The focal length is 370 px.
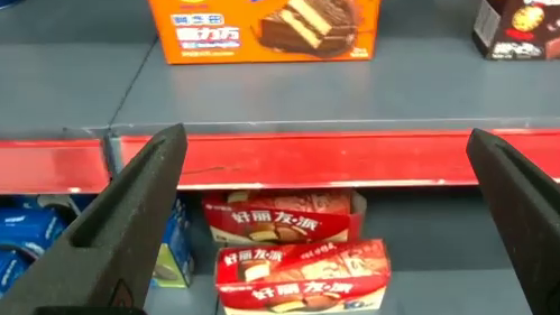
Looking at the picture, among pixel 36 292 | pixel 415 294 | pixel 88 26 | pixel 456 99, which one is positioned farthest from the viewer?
pixel 415 294

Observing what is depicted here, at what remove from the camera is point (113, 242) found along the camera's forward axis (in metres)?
0.080

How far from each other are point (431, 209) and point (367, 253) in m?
0.244

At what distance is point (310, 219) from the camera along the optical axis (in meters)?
0.573

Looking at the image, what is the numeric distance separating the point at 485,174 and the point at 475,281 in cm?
55.7

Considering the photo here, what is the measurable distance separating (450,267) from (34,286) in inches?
25.38

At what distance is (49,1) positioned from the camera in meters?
0.423

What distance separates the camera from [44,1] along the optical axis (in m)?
0.423

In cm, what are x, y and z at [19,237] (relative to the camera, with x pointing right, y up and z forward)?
(-35.7, -10.9, 52.8)

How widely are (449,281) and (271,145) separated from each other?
46.0 centimetres

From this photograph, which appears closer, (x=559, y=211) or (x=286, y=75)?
(x=559, y=211)

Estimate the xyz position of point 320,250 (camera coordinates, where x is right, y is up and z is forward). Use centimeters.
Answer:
(5.7, -13.0, 51.3)

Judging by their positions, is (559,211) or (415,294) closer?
(559,211)

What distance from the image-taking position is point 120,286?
8.0cm

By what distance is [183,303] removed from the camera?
56.5 centimetres

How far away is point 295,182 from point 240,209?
309 mm

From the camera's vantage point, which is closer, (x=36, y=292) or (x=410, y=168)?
(x=36, y=292)

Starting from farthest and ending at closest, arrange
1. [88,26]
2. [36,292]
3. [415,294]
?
[415,294], [88,26], [36,292]

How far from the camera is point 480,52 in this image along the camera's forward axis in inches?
12.37

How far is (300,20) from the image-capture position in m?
0.290

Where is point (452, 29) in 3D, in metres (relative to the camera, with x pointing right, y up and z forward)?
(0.171, 0.126, 0.347)

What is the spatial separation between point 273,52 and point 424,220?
0.495 metres

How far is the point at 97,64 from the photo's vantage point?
32.8 cm
